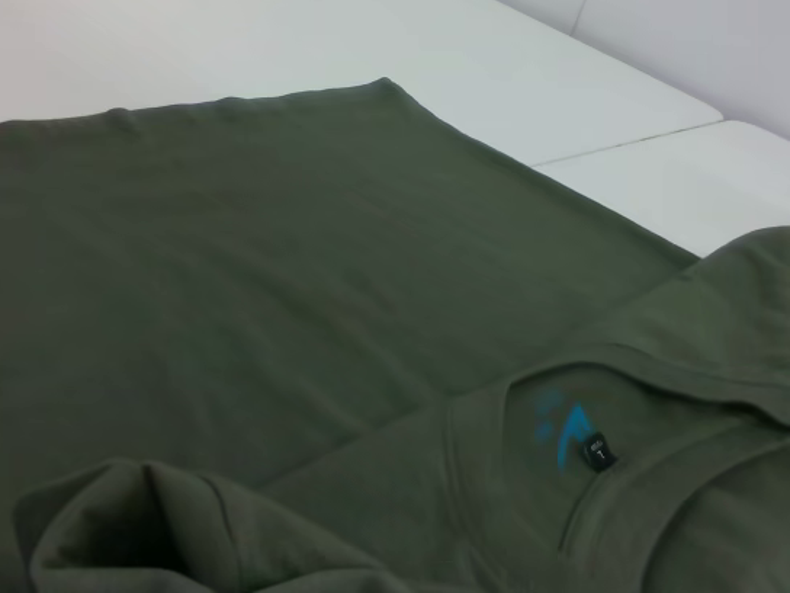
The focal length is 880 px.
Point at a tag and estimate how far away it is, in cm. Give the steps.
Pixel: (597, 454)
Edge pixels: (589, 438), (606, 468)
Span in pixels = √((606 - 589)² + (468 - 438)²) = 34 px
True span ≈ 1.4 cm
Distance = focal length · true span / span in pixels = 880 · 1.4 / 34 = 36.2 cm
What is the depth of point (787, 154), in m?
0.80
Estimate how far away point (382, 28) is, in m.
0.84
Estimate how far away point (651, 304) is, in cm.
47.3
